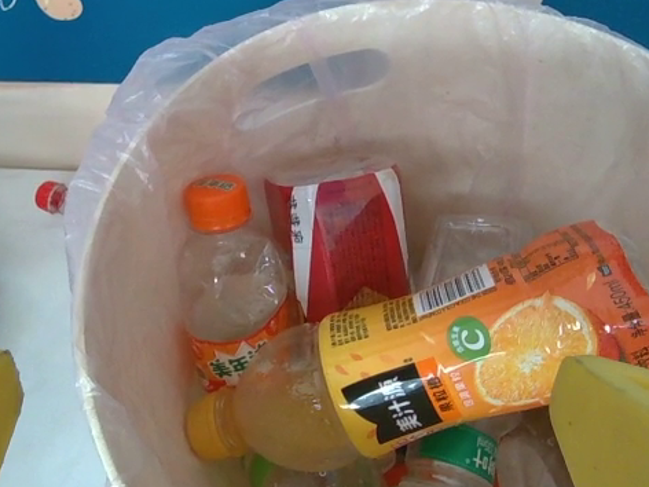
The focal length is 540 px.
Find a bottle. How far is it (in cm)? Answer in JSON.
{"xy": [234, 285], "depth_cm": 26.3}
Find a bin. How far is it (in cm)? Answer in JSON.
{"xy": [509, 109], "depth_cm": 28.5}
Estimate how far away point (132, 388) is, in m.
0.20
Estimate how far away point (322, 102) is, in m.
0.30
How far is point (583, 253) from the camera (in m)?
0.20
